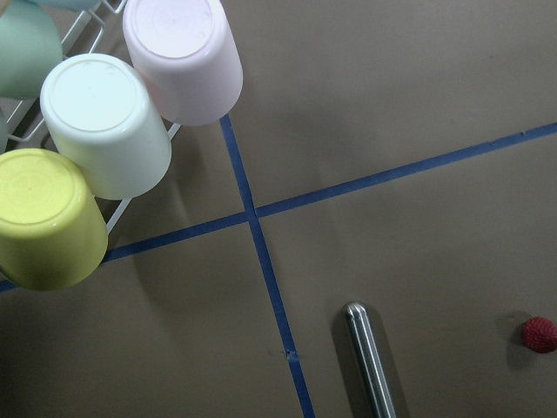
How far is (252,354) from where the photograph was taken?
0.370 m

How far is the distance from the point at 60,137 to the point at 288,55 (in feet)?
0.744

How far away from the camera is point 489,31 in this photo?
379 mm

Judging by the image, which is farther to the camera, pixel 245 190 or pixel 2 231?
pixel 245 190

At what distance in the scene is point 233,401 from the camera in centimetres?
36.9

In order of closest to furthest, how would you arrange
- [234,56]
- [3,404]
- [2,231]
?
[2,231] → [234,56] → [3,404]

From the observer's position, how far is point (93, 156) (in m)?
0.231

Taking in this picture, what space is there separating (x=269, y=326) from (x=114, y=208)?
17.8cm

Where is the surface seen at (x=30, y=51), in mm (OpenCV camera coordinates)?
(-168, -108, 272)

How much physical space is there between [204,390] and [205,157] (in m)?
0.213

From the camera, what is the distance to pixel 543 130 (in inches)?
14.83

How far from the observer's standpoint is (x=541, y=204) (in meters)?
0.375

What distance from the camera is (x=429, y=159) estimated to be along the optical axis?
0.375 m

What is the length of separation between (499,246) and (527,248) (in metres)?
0.027

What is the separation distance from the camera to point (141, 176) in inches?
10.39

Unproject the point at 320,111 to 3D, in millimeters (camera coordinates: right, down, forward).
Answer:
(39, -93, 376)

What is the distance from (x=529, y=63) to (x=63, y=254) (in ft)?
1.386

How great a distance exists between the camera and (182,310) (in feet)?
1.215

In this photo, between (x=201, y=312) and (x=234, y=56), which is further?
(x=201, y=312)

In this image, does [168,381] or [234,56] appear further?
[168,381]

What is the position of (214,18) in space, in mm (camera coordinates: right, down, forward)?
(-36, -107, 224)

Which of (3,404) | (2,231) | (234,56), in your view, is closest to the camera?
(2,231)

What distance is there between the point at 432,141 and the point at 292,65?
0.483 ft
